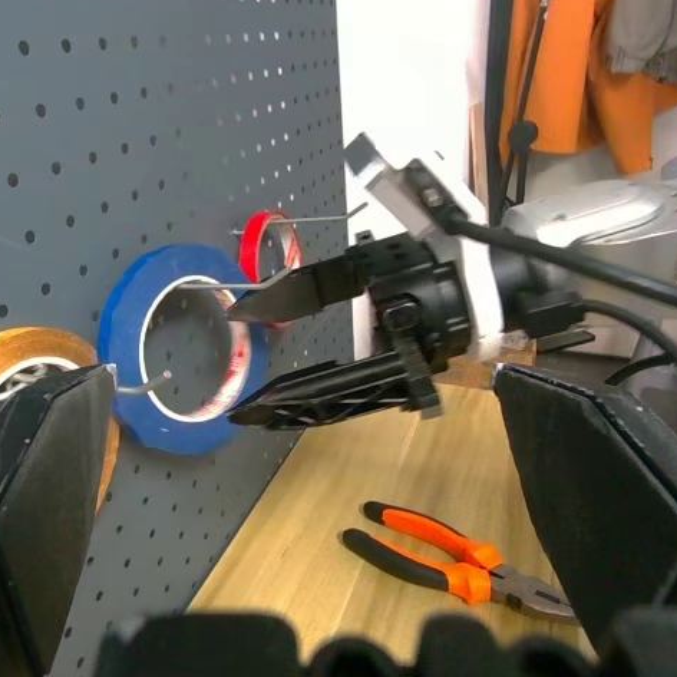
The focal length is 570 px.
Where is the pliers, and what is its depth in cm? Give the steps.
Location: (479, 577)
Opposite edges: (453, 593), (473, 541)
Size in pixels = √((473 - 453)² + (593 - 541)²) = 56 px
Real size ≈ 3.8 cm
Distance = focal length × real size / size in pixels = 570 × 3.8 / 56 = 38.7 cm
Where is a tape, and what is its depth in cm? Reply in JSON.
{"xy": [177, 260], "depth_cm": 29.8}
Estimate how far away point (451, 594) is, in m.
0.37
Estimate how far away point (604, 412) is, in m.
0.08
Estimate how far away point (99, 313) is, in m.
0.28
